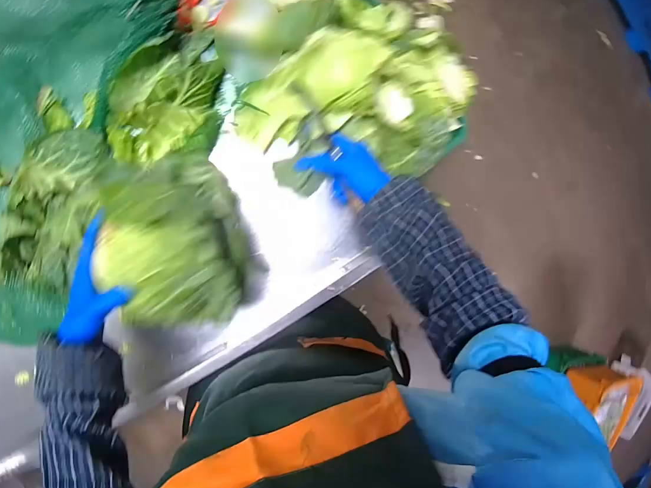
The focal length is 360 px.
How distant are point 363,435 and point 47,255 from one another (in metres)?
0.484

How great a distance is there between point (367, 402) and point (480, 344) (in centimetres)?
12.4

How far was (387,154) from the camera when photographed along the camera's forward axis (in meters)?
0.523

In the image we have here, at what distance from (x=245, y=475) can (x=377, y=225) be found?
311mm

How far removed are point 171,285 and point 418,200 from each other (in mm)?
297

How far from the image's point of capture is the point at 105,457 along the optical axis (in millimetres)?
290

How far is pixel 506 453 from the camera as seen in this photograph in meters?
0.162

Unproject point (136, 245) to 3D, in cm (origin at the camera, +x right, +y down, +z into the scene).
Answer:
(-18.1, 0.2, 31.6)

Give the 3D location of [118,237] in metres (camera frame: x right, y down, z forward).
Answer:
(-0.205, -0.006, 0.320)

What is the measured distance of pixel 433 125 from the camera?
1.666 ft

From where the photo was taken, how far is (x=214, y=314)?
40.8 cm

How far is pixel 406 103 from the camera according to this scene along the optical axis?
51.3 cm

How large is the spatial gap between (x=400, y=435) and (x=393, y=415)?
0.83 inches

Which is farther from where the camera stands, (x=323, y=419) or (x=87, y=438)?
(x=87, y=438)

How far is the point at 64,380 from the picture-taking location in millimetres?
290

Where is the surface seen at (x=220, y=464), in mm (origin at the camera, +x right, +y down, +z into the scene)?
(-71, 160, 218)

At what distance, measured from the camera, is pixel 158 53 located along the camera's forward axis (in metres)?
0.440

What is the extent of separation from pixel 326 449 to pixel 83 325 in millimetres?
292

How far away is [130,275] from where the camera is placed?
317 millimetres
